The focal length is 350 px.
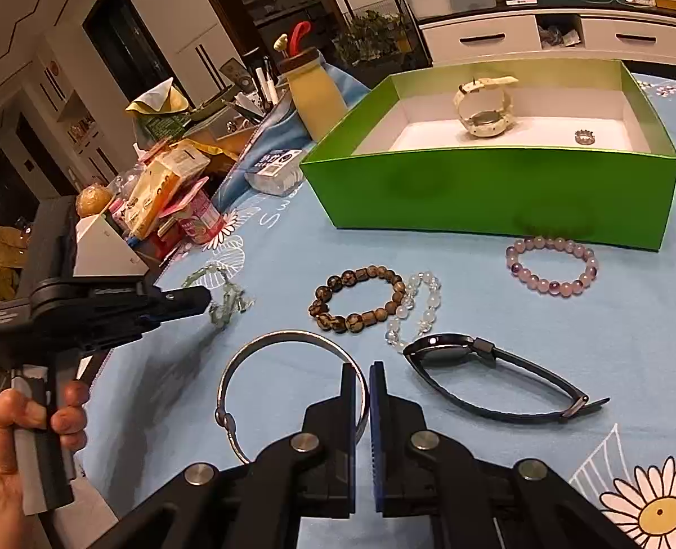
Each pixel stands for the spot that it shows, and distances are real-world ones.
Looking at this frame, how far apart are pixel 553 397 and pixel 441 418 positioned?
0.060 metres

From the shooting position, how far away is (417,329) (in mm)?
209

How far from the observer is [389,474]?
0.221 ft

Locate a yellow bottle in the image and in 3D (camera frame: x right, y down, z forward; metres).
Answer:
[313, 93], at (-0.038, -0.254, 0.440)

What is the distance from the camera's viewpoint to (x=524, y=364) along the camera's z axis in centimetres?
14.6

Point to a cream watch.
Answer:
[482, 106]

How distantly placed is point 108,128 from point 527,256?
4114 millimetres

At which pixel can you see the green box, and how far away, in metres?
(488,195), 0.207 metres

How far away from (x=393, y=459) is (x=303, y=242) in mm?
268

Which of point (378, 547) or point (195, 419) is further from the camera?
point (195, 419)

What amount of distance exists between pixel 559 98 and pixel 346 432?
14.96 inches

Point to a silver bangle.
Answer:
(280,375)

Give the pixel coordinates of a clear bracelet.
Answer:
(415,309)

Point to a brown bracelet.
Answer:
[359, 298]

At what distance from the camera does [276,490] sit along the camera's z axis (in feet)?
0.201

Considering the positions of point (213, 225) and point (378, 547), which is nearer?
point (378, 547)

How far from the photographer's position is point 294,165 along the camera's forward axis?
1.347ft

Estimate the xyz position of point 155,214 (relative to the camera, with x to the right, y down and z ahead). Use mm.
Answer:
(-243, -80, 409)

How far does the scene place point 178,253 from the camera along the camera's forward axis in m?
0.443

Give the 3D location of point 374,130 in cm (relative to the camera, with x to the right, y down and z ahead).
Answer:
(3.7, -15.6, 35.2)

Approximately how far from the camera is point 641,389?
0.118 m

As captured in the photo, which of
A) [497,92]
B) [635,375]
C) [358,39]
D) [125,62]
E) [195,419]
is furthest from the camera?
[125,62]

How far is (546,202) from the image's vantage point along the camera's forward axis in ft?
0.610
